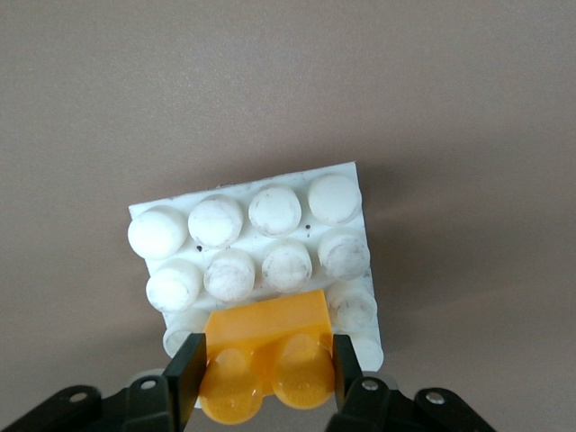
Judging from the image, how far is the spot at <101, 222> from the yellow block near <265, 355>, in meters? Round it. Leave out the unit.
0.12
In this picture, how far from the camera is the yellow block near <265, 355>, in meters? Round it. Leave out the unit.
0.15
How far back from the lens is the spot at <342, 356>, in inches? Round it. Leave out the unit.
5
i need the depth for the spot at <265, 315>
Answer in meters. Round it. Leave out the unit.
0.17
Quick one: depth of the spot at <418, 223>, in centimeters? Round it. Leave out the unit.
21
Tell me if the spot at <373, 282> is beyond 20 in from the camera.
no
